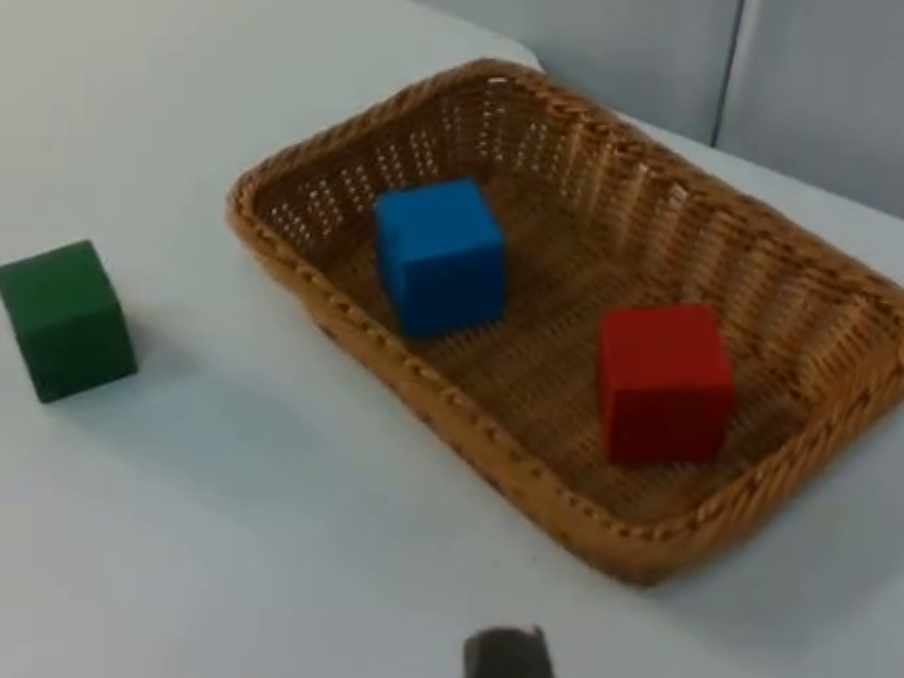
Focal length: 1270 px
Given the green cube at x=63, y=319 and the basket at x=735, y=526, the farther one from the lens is the green cube.
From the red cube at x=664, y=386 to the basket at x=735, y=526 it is 0.072 m.
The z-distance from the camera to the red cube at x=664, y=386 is 0.521 m.
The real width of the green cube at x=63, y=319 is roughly 0.048 m.
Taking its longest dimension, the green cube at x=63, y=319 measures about 0.068 m.
